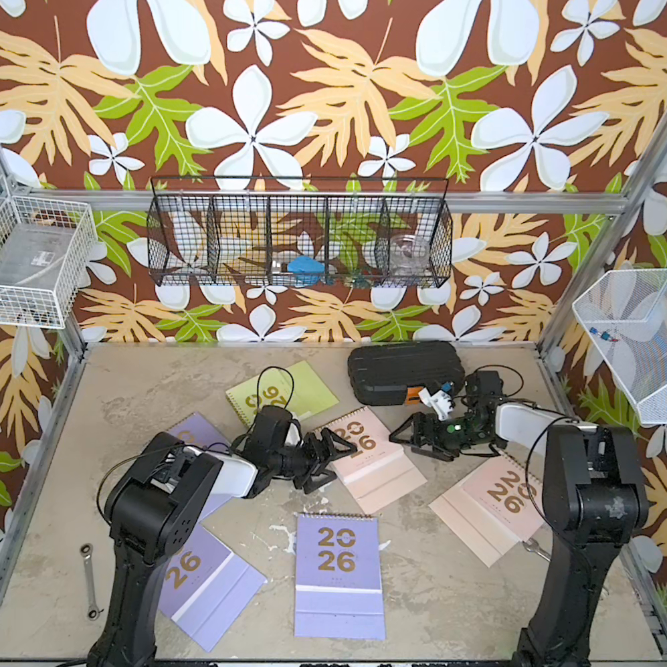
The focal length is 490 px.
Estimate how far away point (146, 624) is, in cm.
64.3
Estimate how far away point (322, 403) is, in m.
1.118
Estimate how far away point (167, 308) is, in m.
1.189
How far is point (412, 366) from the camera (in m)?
1.112
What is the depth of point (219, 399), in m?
1.125
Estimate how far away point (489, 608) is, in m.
0.844
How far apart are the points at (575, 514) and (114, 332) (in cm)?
107.8
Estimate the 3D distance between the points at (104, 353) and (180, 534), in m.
0.806
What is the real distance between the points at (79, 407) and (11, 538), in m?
0.305
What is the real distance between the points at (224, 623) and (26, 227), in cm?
82.4
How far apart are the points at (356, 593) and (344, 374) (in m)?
0.505
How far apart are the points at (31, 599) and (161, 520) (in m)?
0.487
